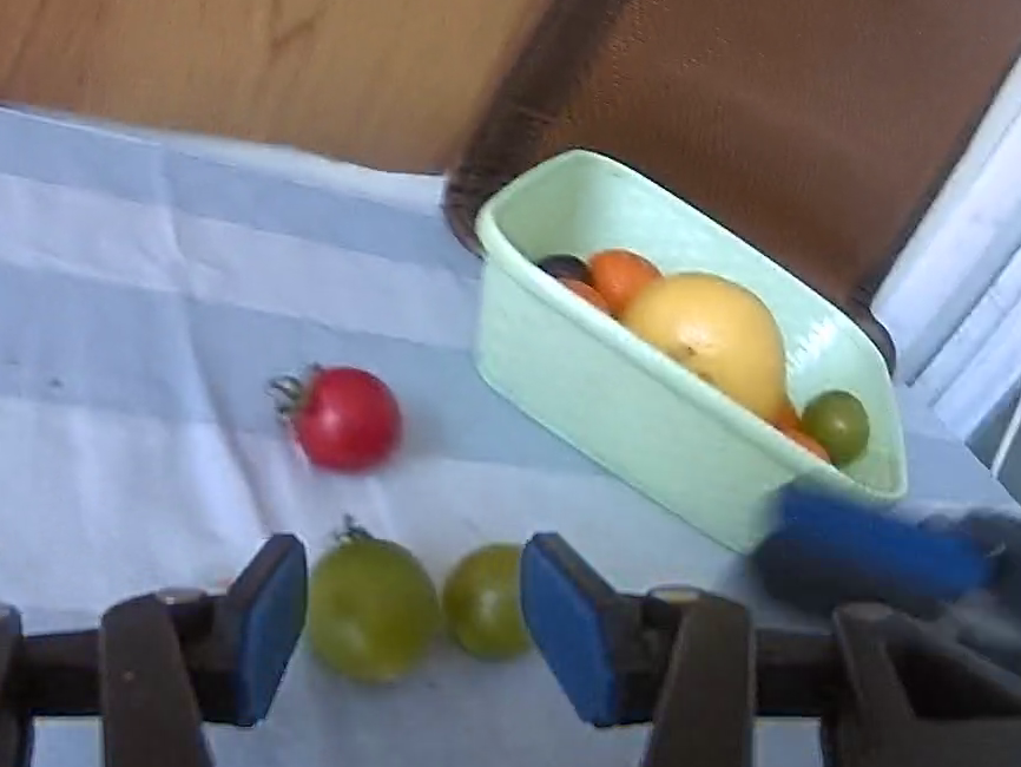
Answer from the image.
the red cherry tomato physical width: 0.03 m
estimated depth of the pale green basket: 0.27 m
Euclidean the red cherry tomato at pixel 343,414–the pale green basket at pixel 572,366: 0.09 m
